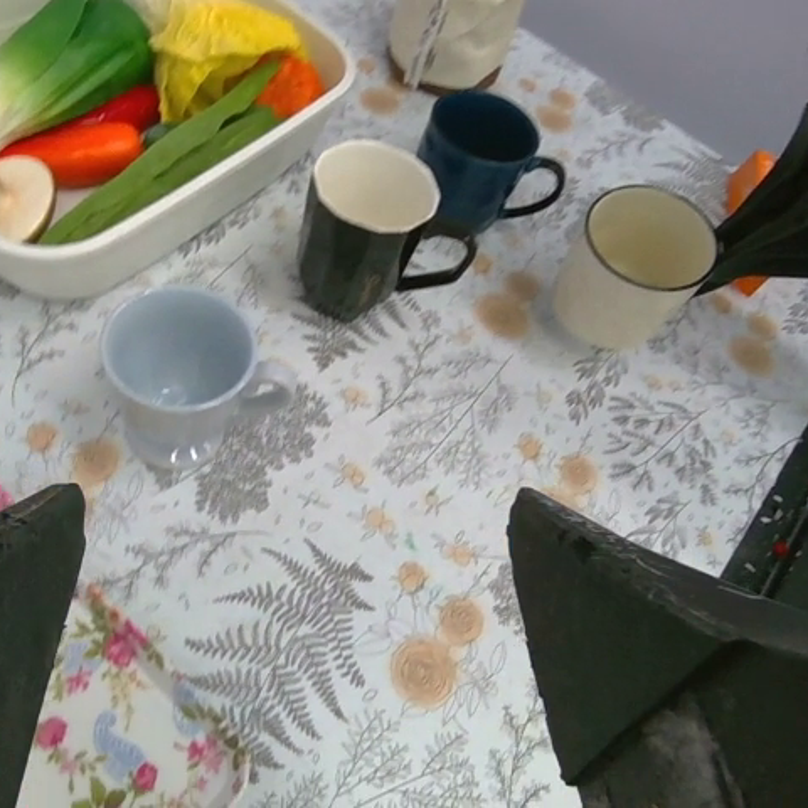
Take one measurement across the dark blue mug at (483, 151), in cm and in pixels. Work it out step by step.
Physical size ≈ 11.0 cm
Edge pixels: (462, 91), (508, 218)
Apparent size = √((508 − 462)² + (218 − 91)²) = 135 px
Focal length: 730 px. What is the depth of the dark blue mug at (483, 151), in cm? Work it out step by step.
Depth = focal length × physical size / apparent size = 730 × 11.0 / 135 = 59.5 cm
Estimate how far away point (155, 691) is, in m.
0.39
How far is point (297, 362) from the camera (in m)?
0.53
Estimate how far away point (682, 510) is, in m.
0.52
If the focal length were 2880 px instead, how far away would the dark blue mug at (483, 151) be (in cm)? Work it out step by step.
Depth = focal length × physical size / apparent size = 2880 × 11.0 / 135 = 234.7 cm
